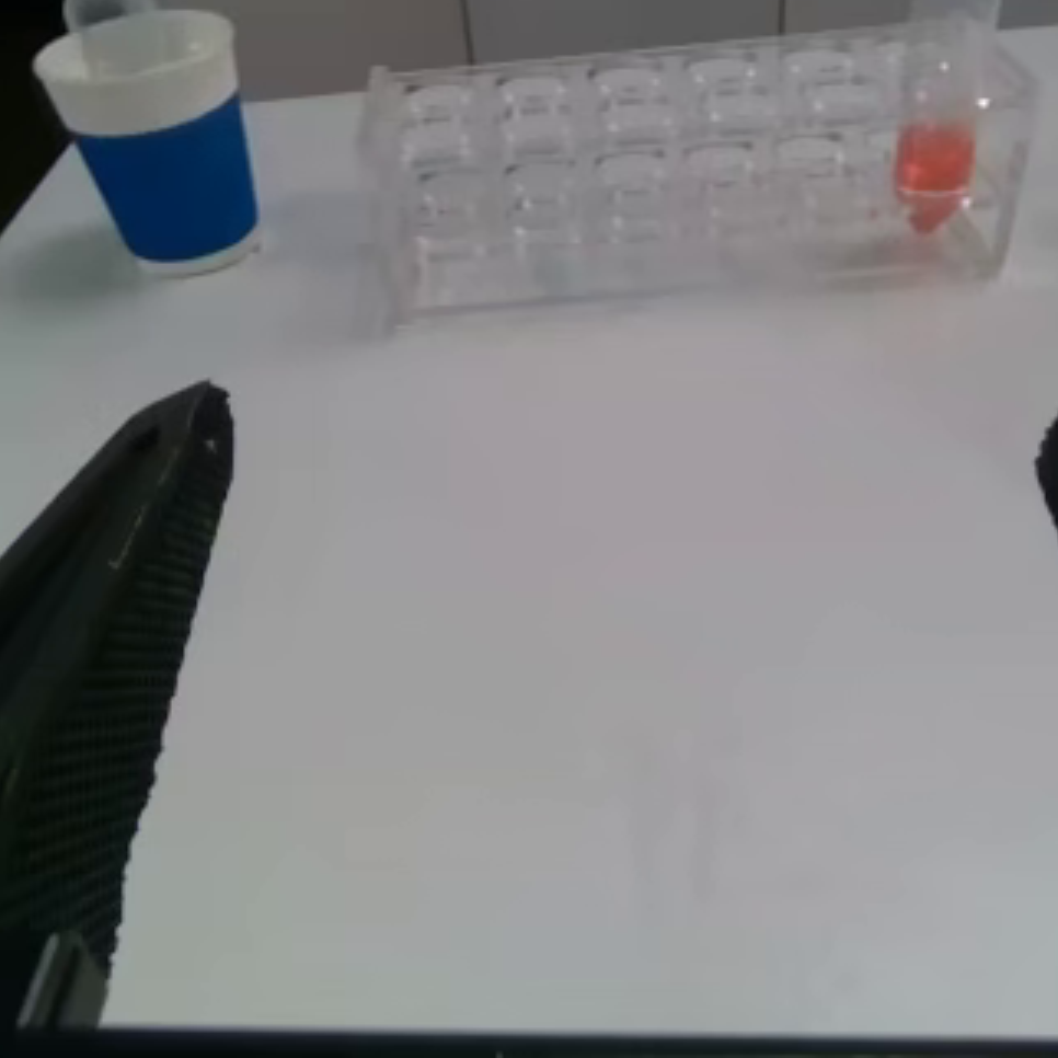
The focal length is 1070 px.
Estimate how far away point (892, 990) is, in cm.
21.6
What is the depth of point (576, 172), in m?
0.380
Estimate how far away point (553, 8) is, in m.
1.337
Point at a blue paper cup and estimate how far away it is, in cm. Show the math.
Pixel: (149, 116)
Edges: (128, 17), (165, 274)
Apparent size = sqrt((165 - 128)**2 + (274 - 17)**2) = 260 px
Real size ~ 10.6 cm
Distance from the camera = focal length * real size / apparent size = 1070 * 10.6 / 260 = 43.6 cm
